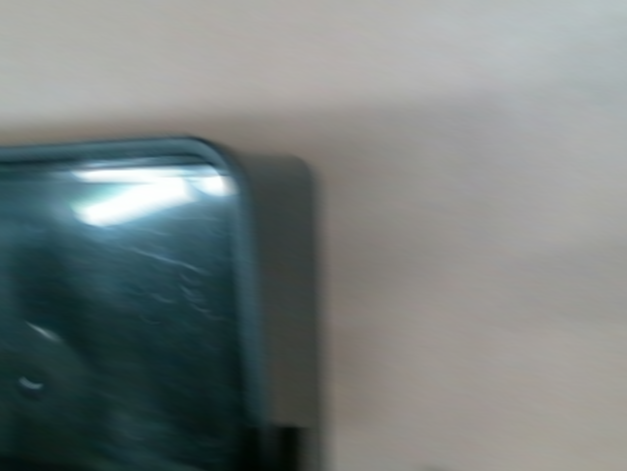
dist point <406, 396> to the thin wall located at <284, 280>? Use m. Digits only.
0.157
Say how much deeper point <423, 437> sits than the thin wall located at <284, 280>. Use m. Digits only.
0.133
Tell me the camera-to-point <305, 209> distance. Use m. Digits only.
0.206
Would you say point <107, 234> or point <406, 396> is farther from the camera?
point <406, 396>
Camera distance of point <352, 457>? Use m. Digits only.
0.289
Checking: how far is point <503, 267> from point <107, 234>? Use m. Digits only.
0.177
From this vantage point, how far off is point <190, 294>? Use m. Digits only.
0.219
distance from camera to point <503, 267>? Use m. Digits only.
0.260
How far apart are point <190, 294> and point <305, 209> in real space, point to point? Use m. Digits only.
0.059
